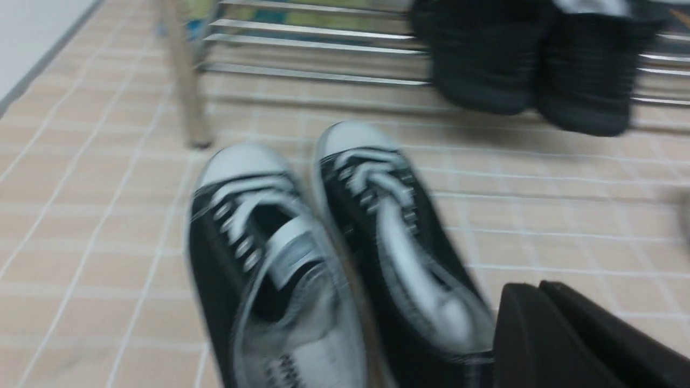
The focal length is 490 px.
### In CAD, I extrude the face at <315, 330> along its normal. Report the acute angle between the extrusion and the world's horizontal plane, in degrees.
5°

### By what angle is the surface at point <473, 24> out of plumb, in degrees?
16°

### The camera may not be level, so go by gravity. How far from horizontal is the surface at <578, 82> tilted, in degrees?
73°

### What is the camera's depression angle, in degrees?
41°

